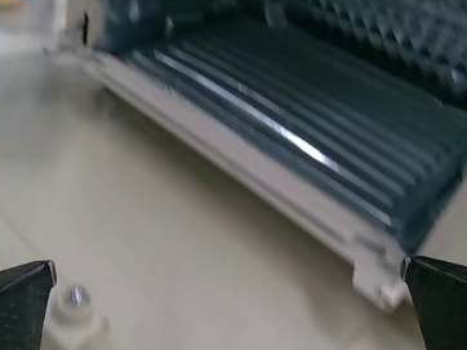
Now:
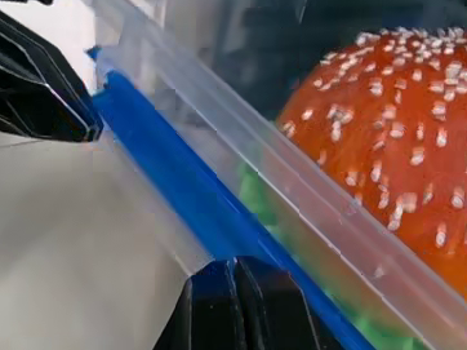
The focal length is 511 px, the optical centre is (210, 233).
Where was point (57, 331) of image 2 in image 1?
[21, 210]
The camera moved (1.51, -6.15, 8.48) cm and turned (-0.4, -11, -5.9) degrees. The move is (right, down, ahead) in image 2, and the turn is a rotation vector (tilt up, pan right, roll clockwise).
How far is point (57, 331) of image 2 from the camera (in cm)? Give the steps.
Match in image 1: (21, 210)
Lens distortion: small
Without the rotation = (21, 210) rotated by (0.4, 11, 5.9) degrees = (129, 194)
Shift in y = 194 - 331 = -137 px
Pixels from centre = 194 - 233 = -39 px
Depth = (focal length × move down - pixels from centre × move ahead) / shift = (511 × (-6.15) - (-39) × 8.48) / (-137) = (-3142.65 - (-330.72)) / (-137) = -2811.93 / (-137) = 20.5 cm
